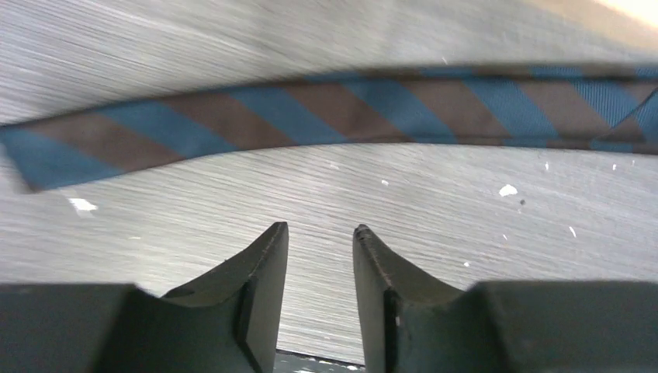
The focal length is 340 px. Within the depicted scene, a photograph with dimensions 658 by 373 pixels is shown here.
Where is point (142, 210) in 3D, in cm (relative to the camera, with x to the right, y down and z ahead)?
(-12.1, 1.3, 22.2)

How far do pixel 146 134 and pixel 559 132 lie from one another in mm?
230

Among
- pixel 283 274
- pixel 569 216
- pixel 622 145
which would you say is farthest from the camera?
pixel 569 216

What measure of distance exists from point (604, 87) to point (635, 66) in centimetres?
1.9

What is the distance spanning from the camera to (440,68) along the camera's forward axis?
185 millimetres

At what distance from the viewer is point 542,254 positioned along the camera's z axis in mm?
246

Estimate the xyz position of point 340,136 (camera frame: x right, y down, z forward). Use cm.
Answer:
(0.9, -3.1, 19.1)

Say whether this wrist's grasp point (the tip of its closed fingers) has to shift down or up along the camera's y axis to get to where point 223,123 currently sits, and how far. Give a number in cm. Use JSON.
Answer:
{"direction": "up", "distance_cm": 5.4}

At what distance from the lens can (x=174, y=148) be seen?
0.181 metres

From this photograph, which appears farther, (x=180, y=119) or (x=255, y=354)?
(x=180, y=119)

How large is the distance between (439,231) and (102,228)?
0.761ft

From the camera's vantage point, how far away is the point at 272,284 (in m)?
0.111

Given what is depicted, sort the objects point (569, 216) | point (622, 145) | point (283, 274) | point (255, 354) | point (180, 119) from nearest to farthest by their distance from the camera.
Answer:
point (255, 354), point (283, 274), point (180, 119), point (622, 145), point (569, 216)

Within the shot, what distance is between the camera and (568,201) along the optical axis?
0.741ft

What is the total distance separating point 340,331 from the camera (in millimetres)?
277

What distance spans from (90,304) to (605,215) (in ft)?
0.969

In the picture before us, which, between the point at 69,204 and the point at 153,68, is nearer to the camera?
the point at 153,68

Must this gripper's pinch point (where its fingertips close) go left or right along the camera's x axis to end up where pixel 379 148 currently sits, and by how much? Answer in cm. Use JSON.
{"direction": "right", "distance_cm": 3.6}

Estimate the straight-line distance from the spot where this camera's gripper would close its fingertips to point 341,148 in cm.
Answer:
7.2

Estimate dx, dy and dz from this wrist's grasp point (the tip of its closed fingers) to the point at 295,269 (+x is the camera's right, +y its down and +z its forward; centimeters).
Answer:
(-1.9, 4.0, 9.7)

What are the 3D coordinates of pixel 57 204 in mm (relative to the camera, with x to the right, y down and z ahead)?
(-175, 9, 218)

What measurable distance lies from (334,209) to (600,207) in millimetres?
183

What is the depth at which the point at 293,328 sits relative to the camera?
0.274 metres

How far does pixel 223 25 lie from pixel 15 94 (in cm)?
12.5

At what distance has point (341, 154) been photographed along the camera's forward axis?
0.679ft

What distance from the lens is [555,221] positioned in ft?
0.764
